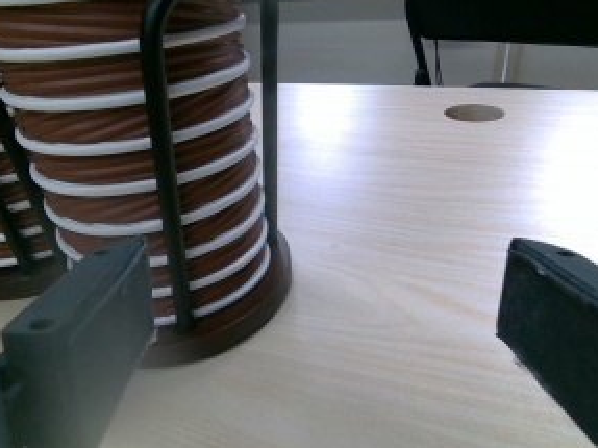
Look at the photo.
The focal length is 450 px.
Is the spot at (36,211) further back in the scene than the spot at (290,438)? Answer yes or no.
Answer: Yes
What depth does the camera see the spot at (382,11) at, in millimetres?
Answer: 1514 mm
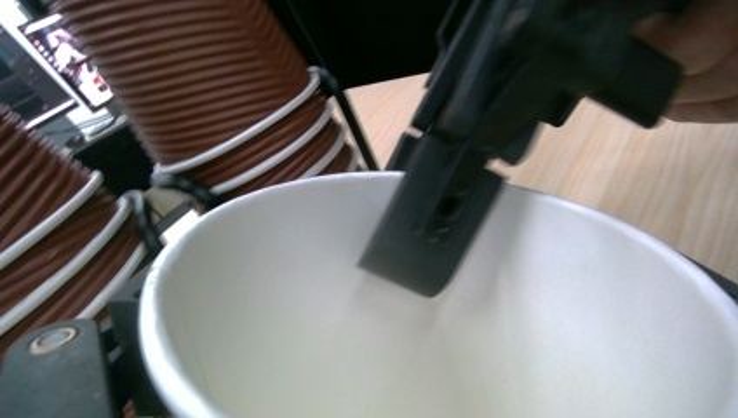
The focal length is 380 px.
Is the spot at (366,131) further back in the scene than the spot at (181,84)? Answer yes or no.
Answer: Yes
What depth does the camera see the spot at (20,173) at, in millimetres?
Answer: 119 mm
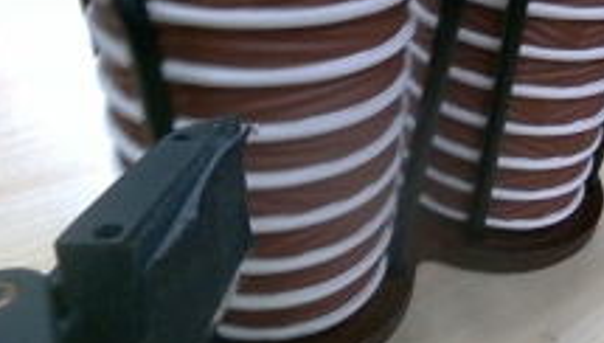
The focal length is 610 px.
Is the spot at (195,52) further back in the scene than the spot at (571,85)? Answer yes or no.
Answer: No
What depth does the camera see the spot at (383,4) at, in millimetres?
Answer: 142 mm
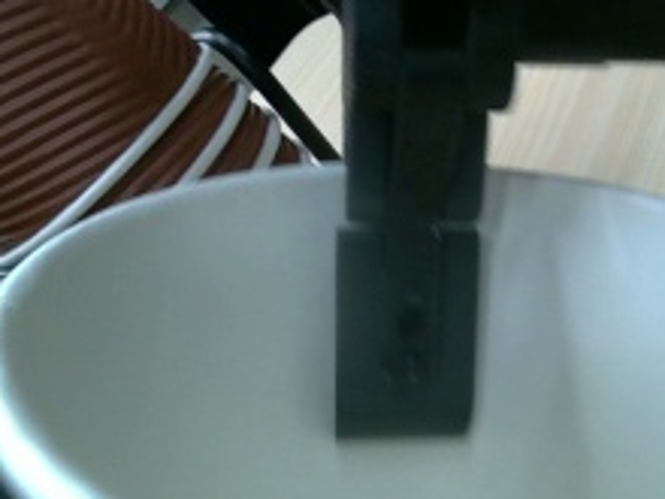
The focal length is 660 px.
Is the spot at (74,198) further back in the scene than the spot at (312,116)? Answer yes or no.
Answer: No
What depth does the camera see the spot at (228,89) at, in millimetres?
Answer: 190 mm
